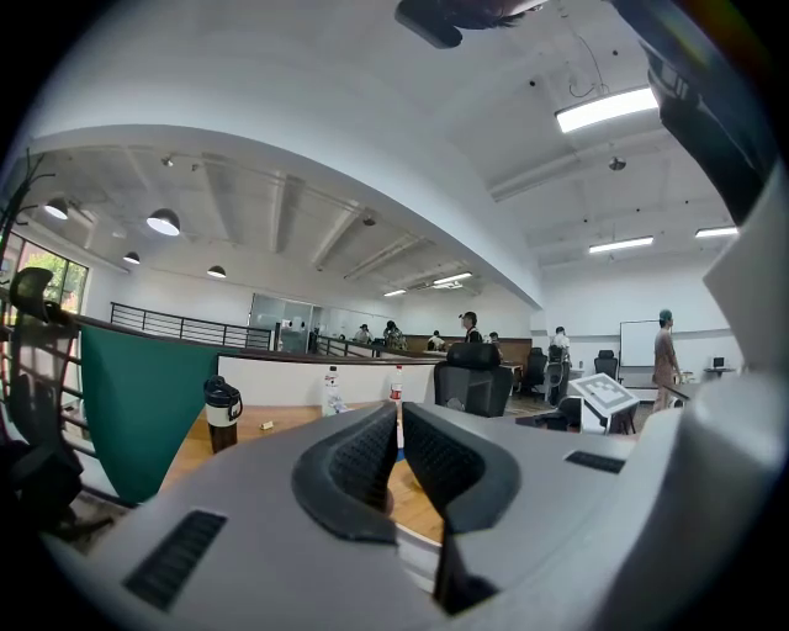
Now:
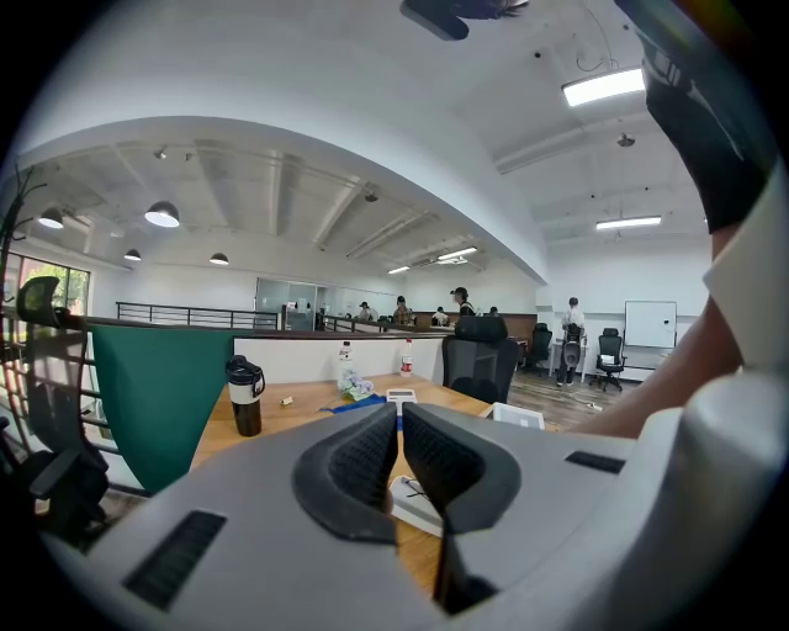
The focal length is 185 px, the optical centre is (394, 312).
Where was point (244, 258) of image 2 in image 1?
[242, 272]
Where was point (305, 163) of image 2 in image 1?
[306, 184]
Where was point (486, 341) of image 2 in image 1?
[479, 368]
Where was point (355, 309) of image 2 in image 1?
[350, 330]
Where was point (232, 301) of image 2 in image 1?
[226, 314]
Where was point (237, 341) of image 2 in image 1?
[221, 360]
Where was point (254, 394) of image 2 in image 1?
[230, 418]
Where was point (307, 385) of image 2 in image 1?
[290, 409]
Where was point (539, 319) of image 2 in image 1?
[534, 344]
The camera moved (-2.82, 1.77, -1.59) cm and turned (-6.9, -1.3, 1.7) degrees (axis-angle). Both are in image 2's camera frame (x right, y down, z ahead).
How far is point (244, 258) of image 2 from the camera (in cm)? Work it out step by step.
Same point in image 1: (242, 272)
Lens distortion: too large to triangulate
Depth by eye ≈ 417.7 cm
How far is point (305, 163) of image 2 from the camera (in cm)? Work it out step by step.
Same point in image 1: (306, 184)
Lens distortion: too large to triangulate
Depth by eye ≈ 218.2 cm
